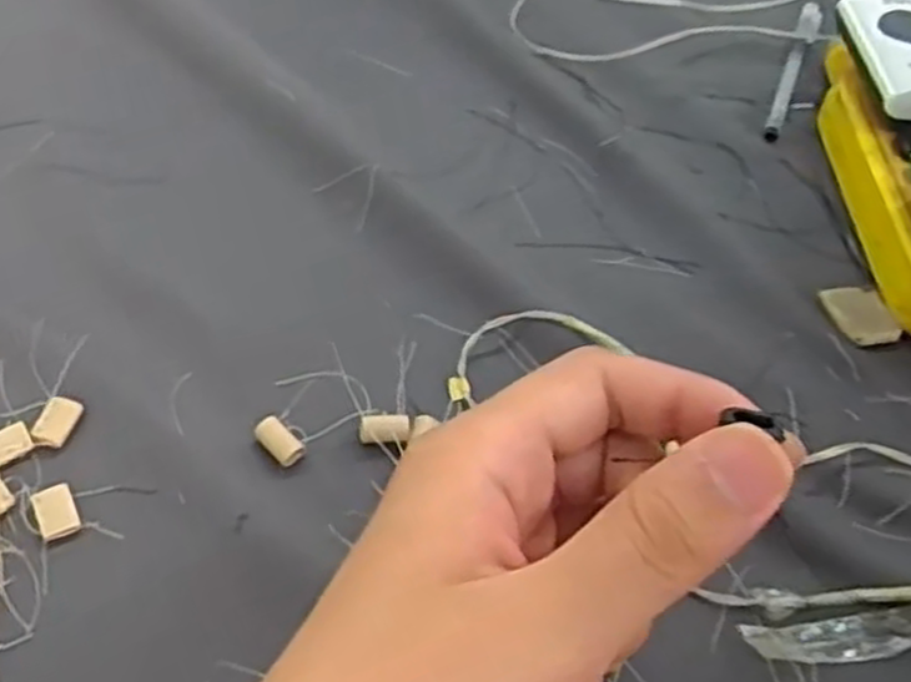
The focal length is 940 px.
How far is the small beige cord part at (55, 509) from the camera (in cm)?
36.9
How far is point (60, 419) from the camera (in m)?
0.39
